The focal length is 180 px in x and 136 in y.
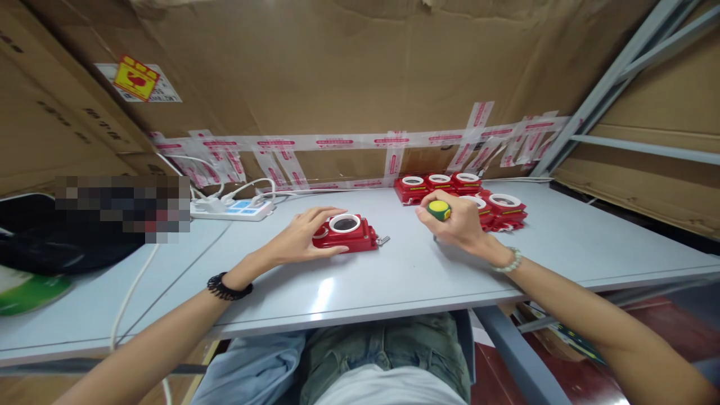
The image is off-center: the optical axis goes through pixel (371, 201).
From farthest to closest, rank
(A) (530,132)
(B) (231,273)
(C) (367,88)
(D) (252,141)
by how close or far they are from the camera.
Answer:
(A) (530,132)
(D) (252,141)
(C) (367,88)
(B) (231,273)

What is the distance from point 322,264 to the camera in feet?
0.991

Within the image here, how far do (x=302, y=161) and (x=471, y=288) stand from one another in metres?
0.484

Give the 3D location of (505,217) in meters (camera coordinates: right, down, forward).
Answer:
(0.269, 0.042, 0.355)

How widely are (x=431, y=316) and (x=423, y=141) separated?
21.79 inches

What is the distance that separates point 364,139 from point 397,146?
0.084 metres

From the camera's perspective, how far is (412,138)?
0.420m

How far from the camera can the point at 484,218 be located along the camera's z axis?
0.352 m

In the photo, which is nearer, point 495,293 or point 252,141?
point 495,293

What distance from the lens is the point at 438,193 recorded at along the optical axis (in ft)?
0.802

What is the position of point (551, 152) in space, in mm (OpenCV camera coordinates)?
(526, -186, 516)

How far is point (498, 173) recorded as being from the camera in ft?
1.892

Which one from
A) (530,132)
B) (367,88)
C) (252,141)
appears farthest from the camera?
(530,132)

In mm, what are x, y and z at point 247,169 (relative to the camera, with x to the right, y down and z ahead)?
(-332, -114, 480)

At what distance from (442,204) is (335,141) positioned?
31.5cm

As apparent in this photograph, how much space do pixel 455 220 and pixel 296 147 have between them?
15.55 inches

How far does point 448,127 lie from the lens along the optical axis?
1.347 ft

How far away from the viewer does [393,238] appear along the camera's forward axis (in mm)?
354

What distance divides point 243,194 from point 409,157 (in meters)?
0.556

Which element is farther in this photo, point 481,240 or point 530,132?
point 530,132

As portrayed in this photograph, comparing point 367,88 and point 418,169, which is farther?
point 418,169

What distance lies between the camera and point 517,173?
1.943ft

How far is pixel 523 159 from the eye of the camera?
1.717 feet
